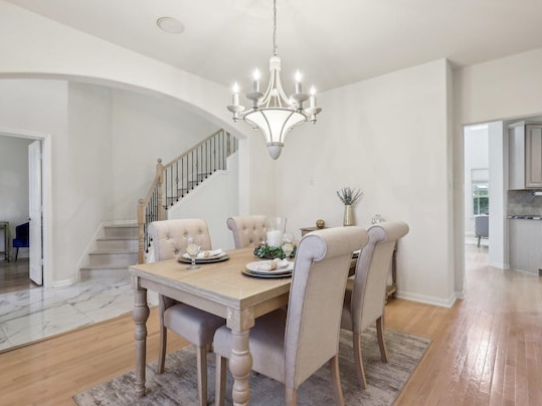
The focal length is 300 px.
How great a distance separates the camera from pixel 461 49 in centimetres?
309

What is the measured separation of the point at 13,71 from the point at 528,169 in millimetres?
6696

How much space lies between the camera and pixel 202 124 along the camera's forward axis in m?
7.39

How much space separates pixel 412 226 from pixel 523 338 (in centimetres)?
140

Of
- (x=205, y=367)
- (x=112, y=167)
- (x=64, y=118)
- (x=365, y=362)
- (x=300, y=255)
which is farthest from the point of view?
(x=112, y=167)

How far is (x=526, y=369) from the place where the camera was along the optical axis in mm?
2058

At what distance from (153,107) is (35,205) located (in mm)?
3146

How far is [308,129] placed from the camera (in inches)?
173

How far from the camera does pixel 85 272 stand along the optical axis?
4.73 metres

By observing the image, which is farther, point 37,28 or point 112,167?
point 112,167

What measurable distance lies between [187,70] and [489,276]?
5169mm

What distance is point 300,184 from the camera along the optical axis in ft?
14.8

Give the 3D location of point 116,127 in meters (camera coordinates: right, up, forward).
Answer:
(-2.98, 1.46, 5.92)

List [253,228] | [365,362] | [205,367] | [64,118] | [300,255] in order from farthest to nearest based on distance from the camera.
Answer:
[64,118], [253,228], [365,362], [205,367], [300,255]

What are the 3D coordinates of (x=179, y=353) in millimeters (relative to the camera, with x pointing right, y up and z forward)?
(-713, -1176, 2398)

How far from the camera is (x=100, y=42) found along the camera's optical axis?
289 centimetres

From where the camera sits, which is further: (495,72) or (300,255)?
(495,72)

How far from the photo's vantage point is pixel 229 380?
204 centimetres

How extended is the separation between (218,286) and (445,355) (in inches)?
74.9

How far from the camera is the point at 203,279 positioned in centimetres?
166

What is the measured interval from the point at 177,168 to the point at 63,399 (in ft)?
16.7

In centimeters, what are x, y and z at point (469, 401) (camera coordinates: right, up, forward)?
(116, -116, 175)
